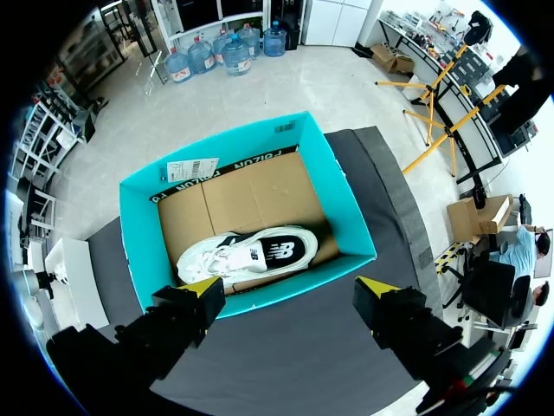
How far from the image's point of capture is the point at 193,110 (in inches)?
53.03

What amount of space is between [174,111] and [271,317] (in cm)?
193.9

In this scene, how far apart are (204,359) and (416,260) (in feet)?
2.099

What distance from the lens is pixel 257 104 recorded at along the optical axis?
1.400 m

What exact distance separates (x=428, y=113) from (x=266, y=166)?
2.559 m

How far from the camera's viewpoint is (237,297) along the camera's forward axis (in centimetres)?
31.5

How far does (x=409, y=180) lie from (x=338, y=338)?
149.0 cm

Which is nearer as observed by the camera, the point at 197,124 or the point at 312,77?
the point at 197,124

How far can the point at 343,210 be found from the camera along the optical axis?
1.030ft

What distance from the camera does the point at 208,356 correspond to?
0.320 metres

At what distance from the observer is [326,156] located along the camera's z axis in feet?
0.995

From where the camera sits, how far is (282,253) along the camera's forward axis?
34.4 centimetres

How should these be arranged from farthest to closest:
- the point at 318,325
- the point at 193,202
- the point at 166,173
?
the point at 193,202, the point at 318,325, the point at 166,173

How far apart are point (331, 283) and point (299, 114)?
361mm

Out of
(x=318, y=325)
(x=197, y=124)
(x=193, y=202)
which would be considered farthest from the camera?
(x=197, y=124)

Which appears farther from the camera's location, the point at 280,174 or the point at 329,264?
the point at 280,174

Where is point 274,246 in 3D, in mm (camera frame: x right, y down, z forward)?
(-29, 64, 345)

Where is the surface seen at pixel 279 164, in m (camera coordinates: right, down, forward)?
(-0.027, -0.119, 0.431)

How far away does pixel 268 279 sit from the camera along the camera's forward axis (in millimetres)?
371

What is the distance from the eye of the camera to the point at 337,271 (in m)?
0.266

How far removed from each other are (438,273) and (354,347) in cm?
147.2

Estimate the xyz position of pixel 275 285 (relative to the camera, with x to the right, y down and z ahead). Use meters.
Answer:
(-0.028, 0.139, 0.332)
